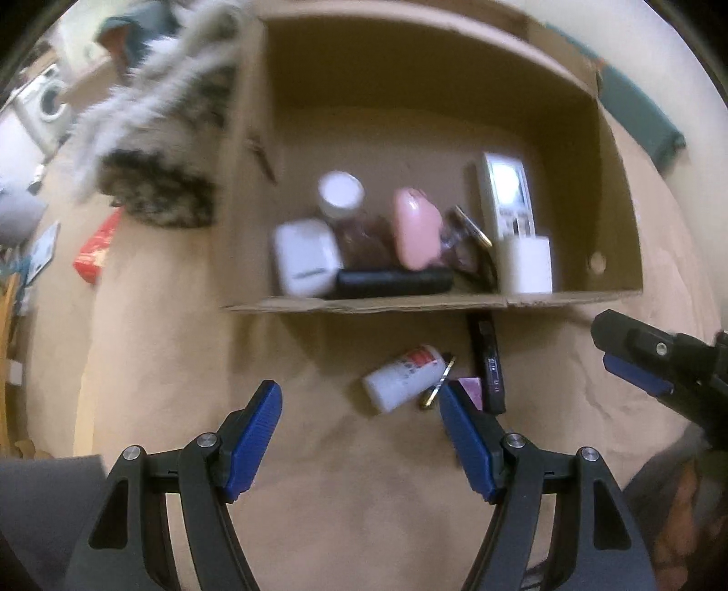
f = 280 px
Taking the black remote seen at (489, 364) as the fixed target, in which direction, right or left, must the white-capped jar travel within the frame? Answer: right
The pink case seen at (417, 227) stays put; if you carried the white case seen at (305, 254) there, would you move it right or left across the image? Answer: right
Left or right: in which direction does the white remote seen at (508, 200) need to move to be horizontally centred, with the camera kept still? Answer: left
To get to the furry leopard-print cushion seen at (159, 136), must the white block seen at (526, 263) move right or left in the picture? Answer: left
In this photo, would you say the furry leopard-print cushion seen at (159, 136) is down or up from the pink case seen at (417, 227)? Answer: up
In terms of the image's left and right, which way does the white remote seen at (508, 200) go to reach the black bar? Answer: left
